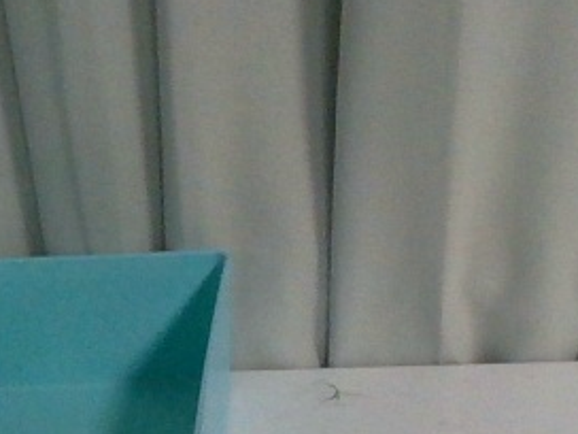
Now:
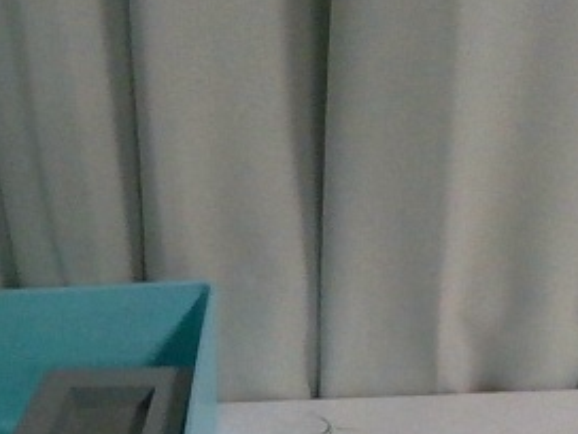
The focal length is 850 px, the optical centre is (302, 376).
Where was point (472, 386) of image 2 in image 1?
[474, 357]
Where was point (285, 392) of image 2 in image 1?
[295, 360]
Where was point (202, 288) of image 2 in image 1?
[219, 256]
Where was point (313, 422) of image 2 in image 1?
[322, 388]
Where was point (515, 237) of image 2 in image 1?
[515, 213]
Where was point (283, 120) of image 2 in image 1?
[297, 98]
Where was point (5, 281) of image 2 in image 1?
[33, 251]
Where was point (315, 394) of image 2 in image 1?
[324, 363]
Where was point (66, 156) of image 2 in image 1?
[93, 130]
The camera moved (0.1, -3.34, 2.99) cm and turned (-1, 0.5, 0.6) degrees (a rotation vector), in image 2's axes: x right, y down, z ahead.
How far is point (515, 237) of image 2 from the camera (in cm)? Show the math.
Same point in image 1: (515, 213)
Lens distortion: small
Without the rotation = (515, 213) rotated by (1, -0.5, -0.6) degrees = (506, 196)
Disparity in y = 196 − 237 = -41 px
Pixels from centre = 196 − 376 = -180 px
Depth = (focal length × move down − pixels from centre × move ahead) / disparity = (850 × (-3.34) − (-180) × 2.99) / (-41) = (-2839 − (-538.2)) / (-41) = -2300.8 / (-41) = 56.1 cm
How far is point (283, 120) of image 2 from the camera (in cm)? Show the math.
Same point in image 1: (297, 98)
Lens distortion: small
Without the rotation = (297, 98) rotated by (1, -0.5, -0.6) degrees = (287, 82)
Disparity in y = 82 − 120 = -38 px
Pixels from centre = 82 − 376 = -294 px
Depth = (focal length × move down − pixels from centre × move ahead) / disparity = (850 × (-3.34) − (-294) × 2.99) / (-38) = (-2839 − (-879.06)) / (-38) = -1959.94 / (-38) = 51.6 cm
